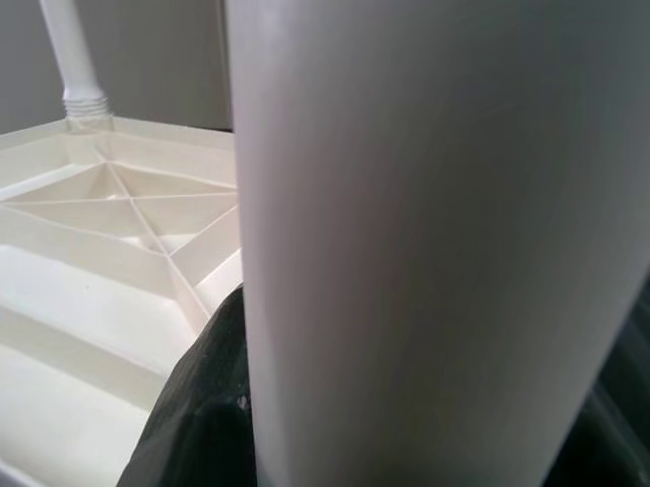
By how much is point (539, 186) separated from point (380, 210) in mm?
18

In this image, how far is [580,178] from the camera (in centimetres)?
4.7

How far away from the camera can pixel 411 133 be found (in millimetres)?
45

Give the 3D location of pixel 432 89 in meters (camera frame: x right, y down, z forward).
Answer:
(0.011, -0.016, 0.043)

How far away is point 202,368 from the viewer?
62mm

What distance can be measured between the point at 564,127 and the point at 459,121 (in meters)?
0.012

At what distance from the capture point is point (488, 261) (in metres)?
0.050

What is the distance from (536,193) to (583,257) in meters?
0.012

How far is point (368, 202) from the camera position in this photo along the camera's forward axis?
49 mm

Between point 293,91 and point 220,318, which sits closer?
point 293,91

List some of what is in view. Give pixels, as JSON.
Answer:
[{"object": "leg", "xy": [428, 234]}]

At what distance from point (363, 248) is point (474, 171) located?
0.016 metres

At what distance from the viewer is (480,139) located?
45 millimetres

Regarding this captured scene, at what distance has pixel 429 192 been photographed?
0.047 m

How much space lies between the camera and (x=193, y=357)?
0.064m

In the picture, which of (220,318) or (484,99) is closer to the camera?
(484,99)

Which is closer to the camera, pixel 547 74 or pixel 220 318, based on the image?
pixel 547 74

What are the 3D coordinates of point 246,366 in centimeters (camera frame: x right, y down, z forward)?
(-1.2, 2.0, 6.3)
